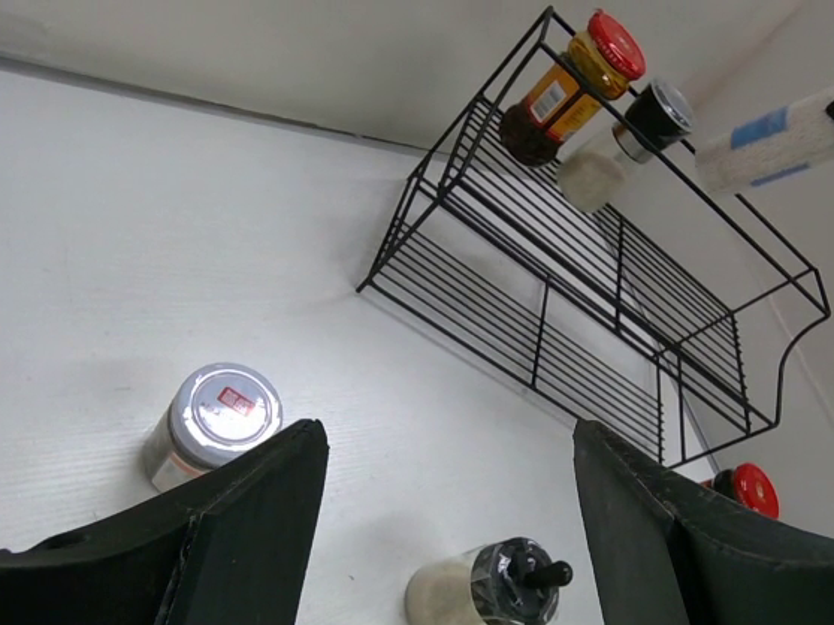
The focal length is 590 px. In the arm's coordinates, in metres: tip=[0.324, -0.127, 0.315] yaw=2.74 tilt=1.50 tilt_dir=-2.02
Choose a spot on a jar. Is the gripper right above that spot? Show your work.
Jar: pixel (223, 411)
Going straight down, the gripper lands at: (172, 623)
Gap right in the image ≈ -0.019 m (measured parallel to the ground, though from here the point appears right of the landing spot)
Gap up in the image ≈ 0.096 m
Image right, in the arm's axes = (cos(yaw), sin(yaw)) = (cos(2.74), sin(2.74)) = (-0.920, 0.391)
Image up, in the arm's axes = (-sin(yaw), cos(yaw)) = (-0.391, -0.920)
Move = gap right × image right + gap up × image up = -0.019 × (-0.920, 0.391) + 0.096 × (-0.391, -0.920) = (-0.020, -0.096) m
Goal = tip + move = (0.324, -0.127) + (-0.020, -0.096) = (0.304, -0.223) m
Length of the move = √((-0.020)² + (-0.096)²) = 0.098 m
Lined up (within 0.02 m)? 0.098 ≥ 0.02, so no
